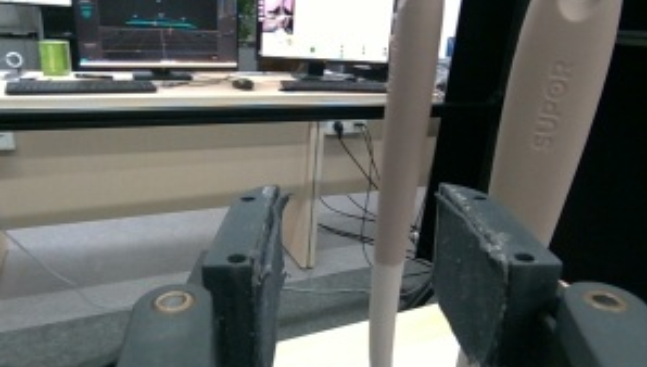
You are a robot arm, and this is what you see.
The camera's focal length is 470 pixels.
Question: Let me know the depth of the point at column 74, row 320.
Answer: 1.557 m

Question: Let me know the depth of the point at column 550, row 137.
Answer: 0.128 m

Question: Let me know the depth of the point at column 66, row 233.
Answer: 2.112 m

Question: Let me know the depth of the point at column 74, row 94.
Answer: 1.376 m

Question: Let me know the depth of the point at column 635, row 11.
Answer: 1.228 m

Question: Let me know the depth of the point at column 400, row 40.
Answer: 0.164 m

